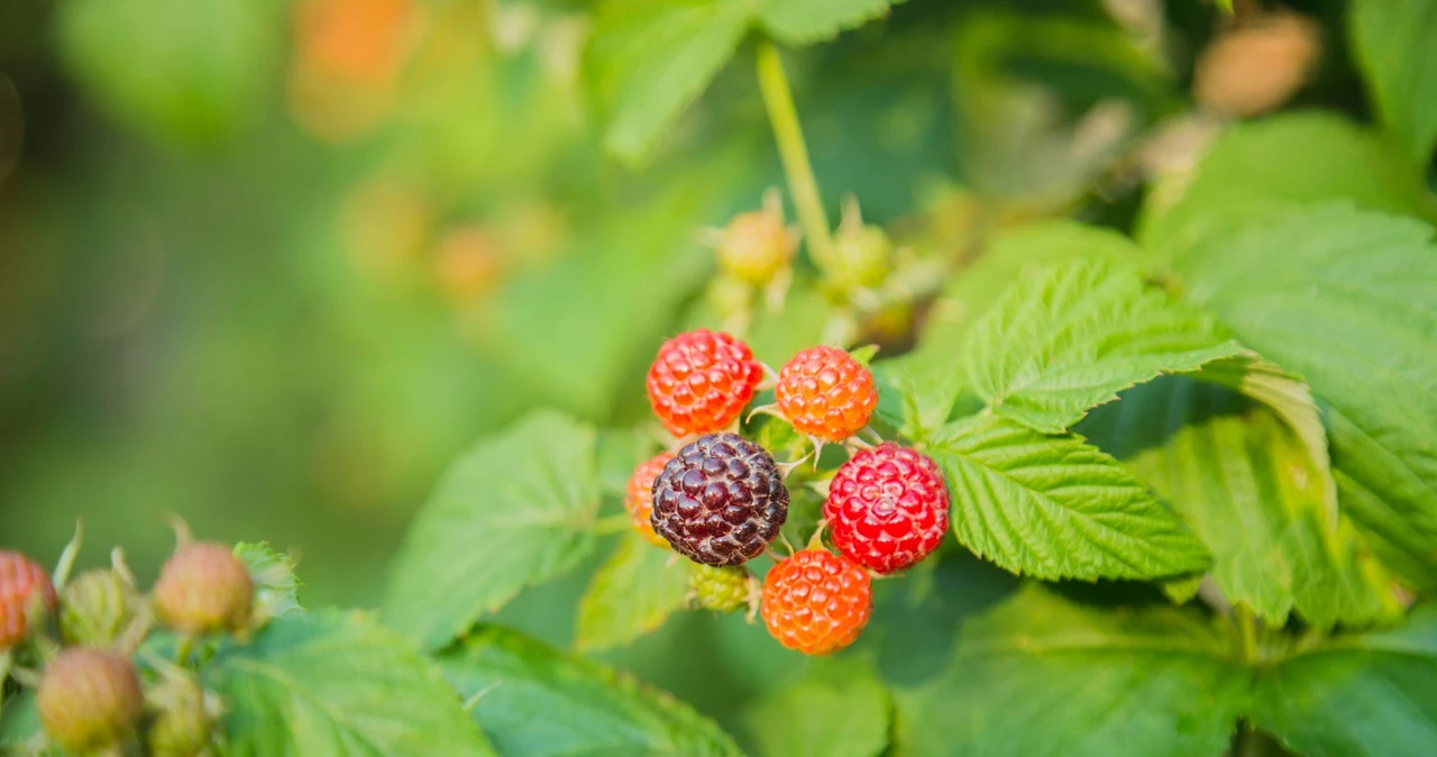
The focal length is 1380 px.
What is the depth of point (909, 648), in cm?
17.6
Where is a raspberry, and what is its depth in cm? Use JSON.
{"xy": [720, 500], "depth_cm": 13.1}
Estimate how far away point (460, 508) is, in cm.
18.2
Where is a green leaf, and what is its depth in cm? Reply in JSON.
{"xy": [1056, 504], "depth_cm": 14.1}
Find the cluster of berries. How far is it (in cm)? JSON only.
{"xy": [754, 495], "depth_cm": 13.3}
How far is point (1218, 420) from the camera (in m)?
0.16
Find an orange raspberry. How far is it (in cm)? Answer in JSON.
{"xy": [702, 381], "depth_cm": 14.3}
